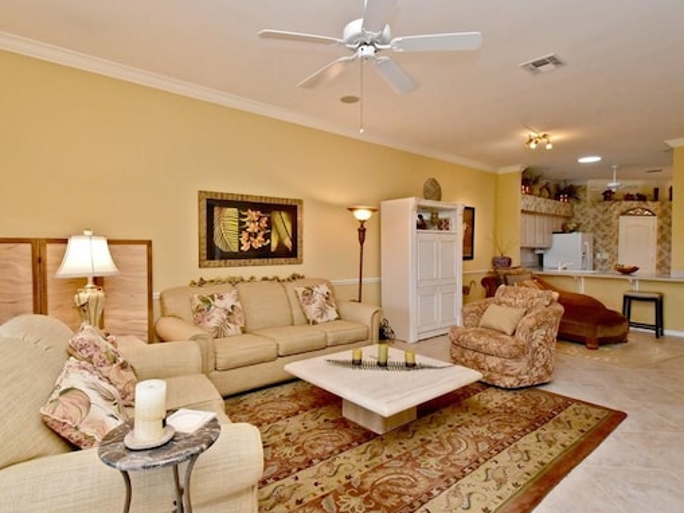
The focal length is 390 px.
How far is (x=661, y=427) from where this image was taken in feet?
9.37

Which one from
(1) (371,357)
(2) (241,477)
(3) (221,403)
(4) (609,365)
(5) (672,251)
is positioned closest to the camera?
(2) (241,477)

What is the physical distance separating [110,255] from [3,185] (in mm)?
877

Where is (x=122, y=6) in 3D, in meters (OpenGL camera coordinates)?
(-1.41, 1.60, -2.52)

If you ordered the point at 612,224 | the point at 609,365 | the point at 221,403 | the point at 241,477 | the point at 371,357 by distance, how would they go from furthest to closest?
1. the point at 612,224
2. the point at 609,365
3. the point at 371,357
4. the point at 221,403
5. the point at 241,477

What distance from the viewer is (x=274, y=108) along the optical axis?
172 inches

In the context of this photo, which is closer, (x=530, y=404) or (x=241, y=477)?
(x=241, y=477)

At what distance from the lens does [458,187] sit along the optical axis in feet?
22.6

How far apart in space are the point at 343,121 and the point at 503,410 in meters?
3.59

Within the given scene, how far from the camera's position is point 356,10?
101 inches

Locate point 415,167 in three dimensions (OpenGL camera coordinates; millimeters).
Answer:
(1121, 1363, -6133)

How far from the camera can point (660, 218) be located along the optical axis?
26.0ft

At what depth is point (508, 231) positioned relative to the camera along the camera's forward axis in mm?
7453

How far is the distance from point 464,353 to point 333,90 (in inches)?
113

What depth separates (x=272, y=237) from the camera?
4.45 metres

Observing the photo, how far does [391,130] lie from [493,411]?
3.65m

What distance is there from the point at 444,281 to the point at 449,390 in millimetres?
3307

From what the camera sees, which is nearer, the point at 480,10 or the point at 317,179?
the point at 480,10

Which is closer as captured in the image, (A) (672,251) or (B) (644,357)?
(B) (644,357)

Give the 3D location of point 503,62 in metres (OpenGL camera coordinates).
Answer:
(1.31, 1.58, -3.33)

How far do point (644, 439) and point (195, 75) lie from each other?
4484mm

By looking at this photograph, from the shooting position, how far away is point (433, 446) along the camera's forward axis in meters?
2.54

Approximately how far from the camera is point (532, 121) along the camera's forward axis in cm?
487
